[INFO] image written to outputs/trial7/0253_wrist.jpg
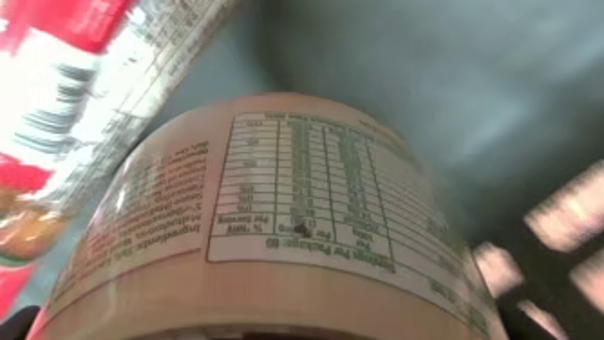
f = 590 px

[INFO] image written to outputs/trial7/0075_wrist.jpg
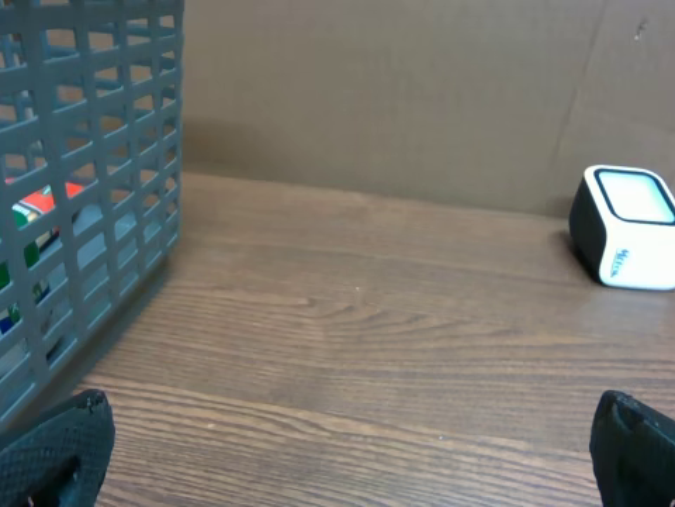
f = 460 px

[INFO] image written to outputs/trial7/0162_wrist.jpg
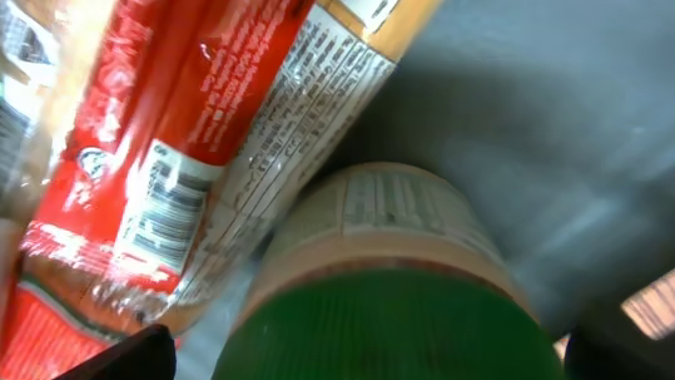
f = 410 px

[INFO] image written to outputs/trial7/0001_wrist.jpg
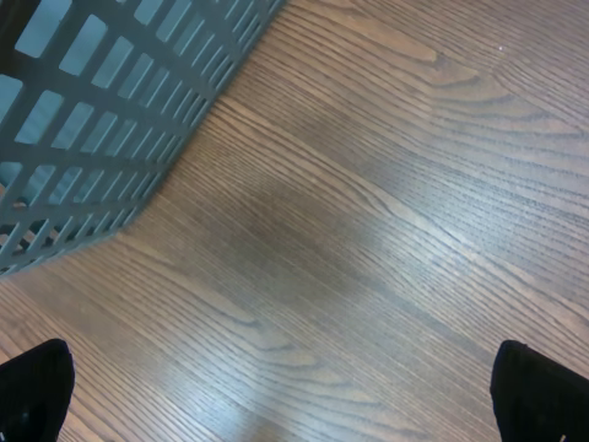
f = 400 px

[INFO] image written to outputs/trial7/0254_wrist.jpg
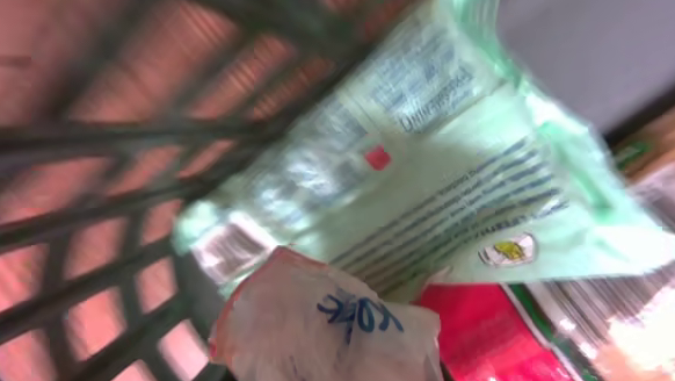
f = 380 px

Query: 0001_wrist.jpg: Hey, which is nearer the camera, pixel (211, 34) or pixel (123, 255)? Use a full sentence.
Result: In the comparison between pixel (211, 34) and pixel (123, 255), the closer to the camera is pixel (211, 34).
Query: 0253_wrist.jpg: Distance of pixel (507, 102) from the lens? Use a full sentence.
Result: Pixel (507, 102) sits 17 cm from the camera.
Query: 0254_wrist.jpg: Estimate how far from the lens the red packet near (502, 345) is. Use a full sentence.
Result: From where the picture was taken, the red packet near (502, 345) is about 10 cm away.
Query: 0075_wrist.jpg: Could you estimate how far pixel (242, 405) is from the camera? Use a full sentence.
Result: From where the picture was taken, pixel (242, 405) is about 30 cm away.
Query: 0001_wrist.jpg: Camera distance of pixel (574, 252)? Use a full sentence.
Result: In camera coordinates, pixel (574, 252) has a depth of 34 cm.
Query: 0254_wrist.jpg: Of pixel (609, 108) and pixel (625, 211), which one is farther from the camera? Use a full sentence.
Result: Of pixel (625, 211) and pixel (609, 108), the more remote from the camera is pixel (609, 108).
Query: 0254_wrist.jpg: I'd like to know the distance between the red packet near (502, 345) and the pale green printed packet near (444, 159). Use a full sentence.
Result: distance from the red packet near (502, 345) to the pale green printed packet near (444, 159) is roughly 5 cm
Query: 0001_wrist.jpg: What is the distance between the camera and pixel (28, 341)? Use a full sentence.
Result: Seen from the camera, pixel (28, 341) lies at a depth of 40 cm.
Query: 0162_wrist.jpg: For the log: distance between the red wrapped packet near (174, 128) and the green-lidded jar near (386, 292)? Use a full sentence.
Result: A string stretched from the red wrapped packet near (174, 128) to the green-lidded jar near (386, 292) would measure 5 cm.
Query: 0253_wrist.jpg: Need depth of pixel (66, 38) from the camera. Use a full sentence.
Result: From where the picture was taken, pixel (66, 38) is about 12 cm away.
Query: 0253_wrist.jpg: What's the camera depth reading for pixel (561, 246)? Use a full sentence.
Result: Pixel (561, 246) has a depth from the camera of 15 cm.
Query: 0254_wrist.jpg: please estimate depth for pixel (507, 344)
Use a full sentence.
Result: Looking through the camera, pixel (507, 344) is about 10 cm away.
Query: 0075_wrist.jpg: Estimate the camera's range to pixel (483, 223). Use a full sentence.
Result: The estimated depth of pixel (483, 223) from the camera is 57 cm.
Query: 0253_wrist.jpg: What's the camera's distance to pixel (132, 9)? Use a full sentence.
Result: The image puts pixel (132, 9) at a depth of 12 cm.
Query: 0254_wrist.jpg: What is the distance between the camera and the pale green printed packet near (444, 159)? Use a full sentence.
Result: The z-distance from the camera to the pale green printed packet near (444, 159) is 10 cm.
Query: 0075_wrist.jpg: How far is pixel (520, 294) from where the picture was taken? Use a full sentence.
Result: As far as I can tell, pixel (520, 294) is 44 cm from the camera.
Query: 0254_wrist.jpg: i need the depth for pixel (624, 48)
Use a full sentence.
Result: The distance from the camera to pixel (624, 48) is 10 cm.
